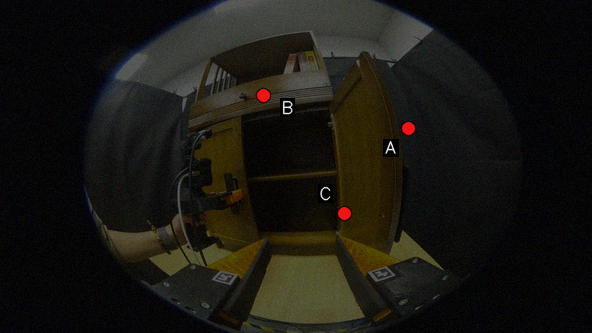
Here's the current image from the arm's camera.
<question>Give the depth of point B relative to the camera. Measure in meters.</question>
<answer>0.440</answer>
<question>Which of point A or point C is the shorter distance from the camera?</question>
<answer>point C</answer>
